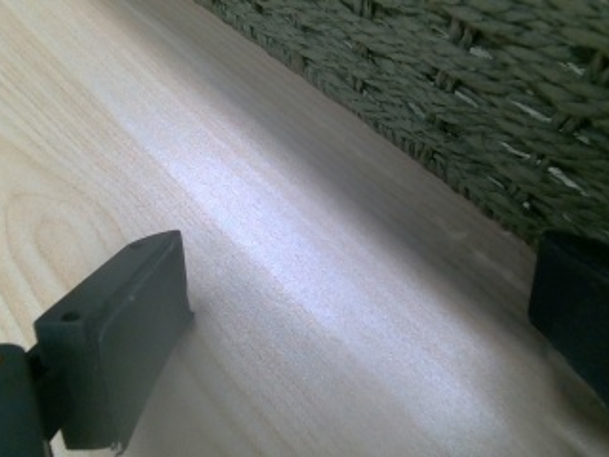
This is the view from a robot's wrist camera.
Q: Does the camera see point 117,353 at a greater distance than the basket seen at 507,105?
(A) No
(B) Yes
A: (A) No
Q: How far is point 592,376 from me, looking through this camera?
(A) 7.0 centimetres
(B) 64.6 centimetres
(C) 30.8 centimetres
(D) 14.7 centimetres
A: (A) 7.0 centimetres
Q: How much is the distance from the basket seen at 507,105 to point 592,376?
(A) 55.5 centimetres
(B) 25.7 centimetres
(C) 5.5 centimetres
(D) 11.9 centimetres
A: (C) 5.5 centimetres
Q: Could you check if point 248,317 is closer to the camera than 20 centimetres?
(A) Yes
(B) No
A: (A) Yes
